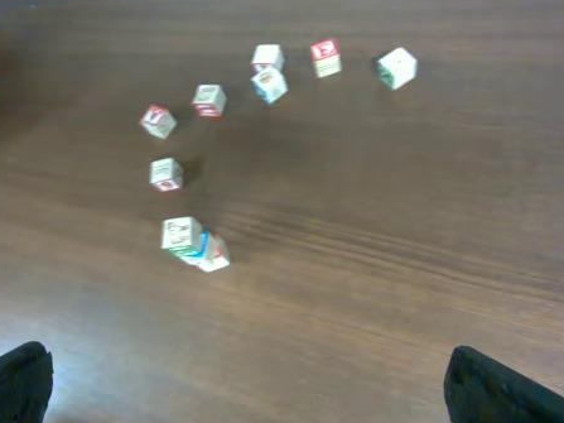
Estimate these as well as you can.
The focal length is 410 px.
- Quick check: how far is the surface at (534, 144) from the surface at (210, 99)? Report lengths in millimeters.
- My estimate is 379 millimeters.
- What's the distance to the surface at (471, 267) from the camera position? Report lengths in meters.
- Depth: 0.417 meters.
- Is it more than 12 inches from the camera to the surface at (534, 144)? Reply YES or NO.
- YES
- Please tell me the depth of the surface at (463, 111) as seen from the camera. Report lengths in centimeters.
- Estimated at 48.9 centimeters.
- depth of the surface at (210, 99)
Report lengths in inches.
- Estimated at 21.2 inches.
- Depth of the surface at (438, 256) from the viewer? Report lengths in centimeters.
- Approximately 42.8 centimeters.
